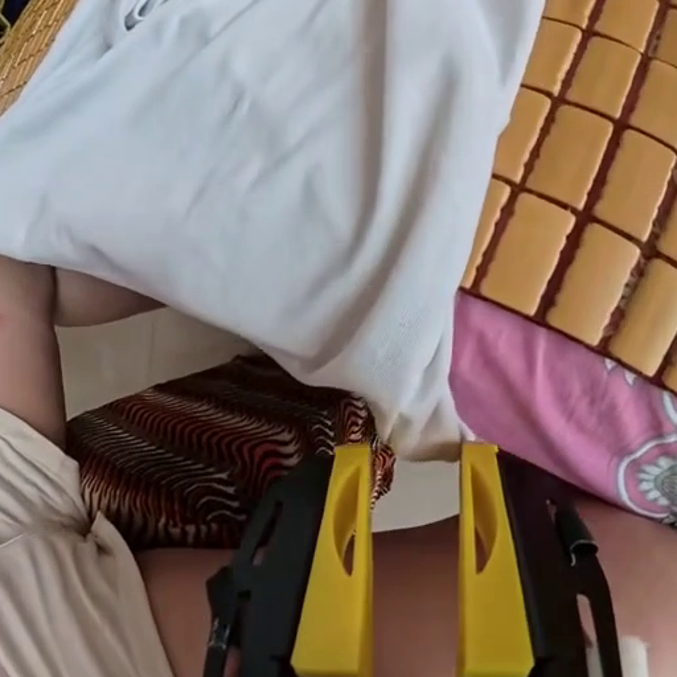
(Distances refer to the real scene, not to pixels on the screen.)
range the spot at x=521, y=287 to the spot at x=532, y=195: 3.8cm
Euclidean distance the spot at x=637, y=488 to the spot at x=636, y=176: 14.1cm
depth reading for the spot at x=532, y=195: 12.9cm
